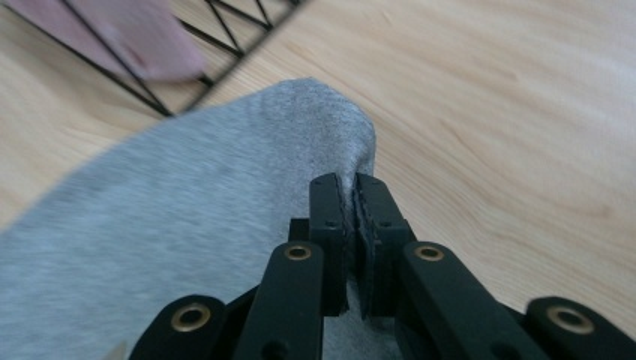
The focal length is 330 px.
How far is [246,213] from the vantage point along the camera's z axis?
16.5cm

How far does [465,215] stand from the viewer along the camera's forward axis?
170 mm

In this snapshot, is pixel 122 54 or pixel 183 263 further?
pixel 122 54

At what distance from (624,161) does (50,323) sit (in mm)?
304

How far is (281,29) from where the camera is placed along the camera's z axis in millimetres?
231

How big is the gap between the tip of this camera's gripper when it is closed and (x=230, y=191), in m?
0.080

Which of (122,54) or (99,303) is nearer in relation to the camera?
(99,303)

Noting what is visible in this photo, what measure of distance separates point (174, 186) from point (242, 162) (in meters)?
0.039

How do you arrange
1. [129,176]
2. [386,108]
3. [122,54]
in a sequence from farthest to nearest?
[122,54] → [386,108] → [129,176]

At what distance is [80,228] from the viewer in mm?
168

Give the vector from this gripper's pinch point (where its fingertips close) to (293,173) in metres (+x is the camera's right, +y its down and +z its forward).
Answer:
(-0.021, -0.010, 0.049)

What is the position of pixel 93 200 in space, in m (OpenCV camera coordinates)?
(-0.120, 0.011, 0.174)

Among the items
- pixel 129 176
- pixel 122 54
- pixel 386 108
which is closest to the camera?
pixel 129 176

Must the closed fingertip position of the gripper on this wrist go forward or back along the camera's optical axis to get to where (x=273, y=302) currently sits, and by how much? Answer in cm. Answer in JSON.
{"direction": "back", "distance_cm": 5.7}

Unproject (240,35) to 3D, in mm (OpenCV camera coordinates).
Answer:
(-54, -102, 229)

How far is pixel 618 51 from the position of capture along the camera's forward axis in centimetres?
21.2

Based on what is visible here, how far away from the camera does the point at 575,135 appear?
7.39 inches

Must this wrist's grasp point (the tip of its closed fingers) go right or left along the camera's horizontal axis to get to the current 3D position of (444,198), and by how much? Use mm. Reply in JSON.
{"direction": "right", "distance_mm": 59}

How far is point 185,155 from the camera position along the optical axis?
0.590ft

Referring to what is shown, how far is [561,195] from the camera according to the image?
0.568ft

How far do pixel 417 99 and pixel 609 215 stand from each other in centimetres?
11.8

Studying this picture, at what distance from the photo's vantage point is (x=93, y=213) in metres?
0.172

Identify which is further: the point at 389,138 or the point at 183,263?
the point at 389,138

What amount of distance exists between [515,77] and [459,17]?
61 mm

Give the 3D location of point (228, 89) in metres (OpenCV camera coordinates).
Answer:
(-0.057, -0.058, 0.210)

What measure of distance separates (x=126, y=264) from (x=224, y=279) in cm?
5.4

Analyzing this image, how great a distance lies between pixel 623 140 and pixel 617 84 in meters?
0.041
